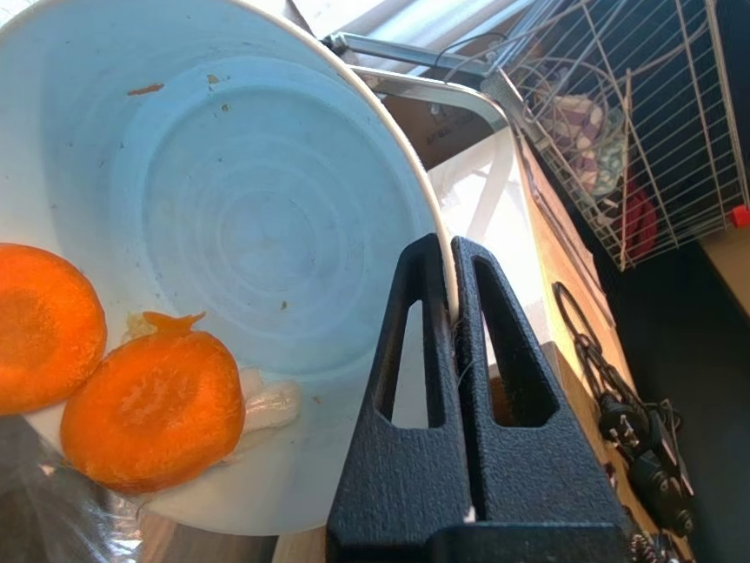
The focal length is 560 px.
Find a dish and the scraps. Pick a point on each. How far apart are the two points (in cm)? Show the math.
Dish: pixel (225, 219), depth ≈ 16.3 cm
Scraps: pixel (79, 366), depth ≈ 14.4 cm
Offset across the image ≈ 5.1 cm
Depth offset = 16.3 − 14.4 = 1.9 cm
Straight-line distance = √(offset across the image² + depth offset²) = √(5.1² + 1.9²) = 5.4 cm
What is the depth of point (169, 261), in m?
0.17
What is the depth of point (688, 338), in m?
0.97
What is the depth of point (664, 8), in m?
0.84
